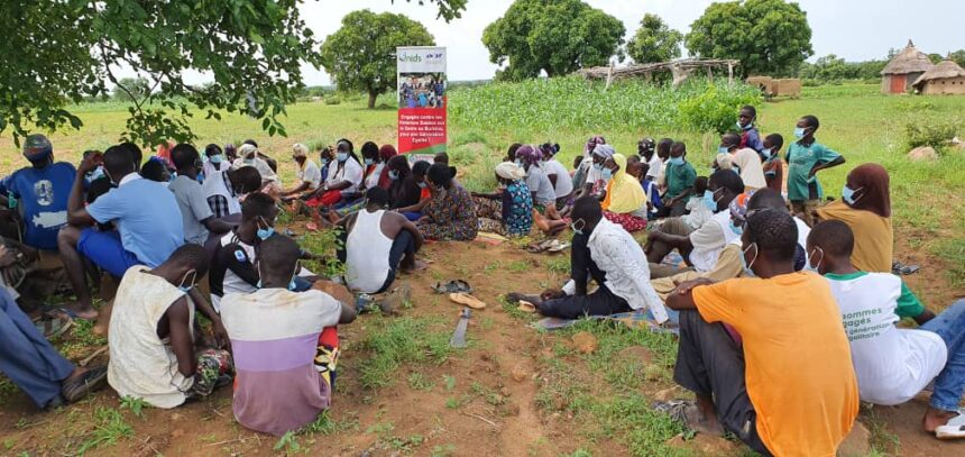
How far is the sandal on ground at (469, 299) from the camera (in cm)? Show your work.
Opposite edges: (448, 294), (486, 306)
True size ~ 33.7 cm
Apparent size = sqrt((486 - 448)**2 + (306 - 294)**2) = 40 px
Focal length ~ 590 px
Distance from the camera = focal length * true size / apparent size = 590 * 33.7 / 40 = 497.1 cm
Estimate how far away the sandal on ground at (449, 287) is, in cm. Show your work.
Opposite edges: (431, 287), (470, 285)
True size ~ 35.4 cm
Apparent size = sqrt((470 - 431)**2 + (287 - 285)**2) = 39 px
Distance from the camera = focal length * true size / apparent size = 590 * 35.4 / 39 = 535.5 cm
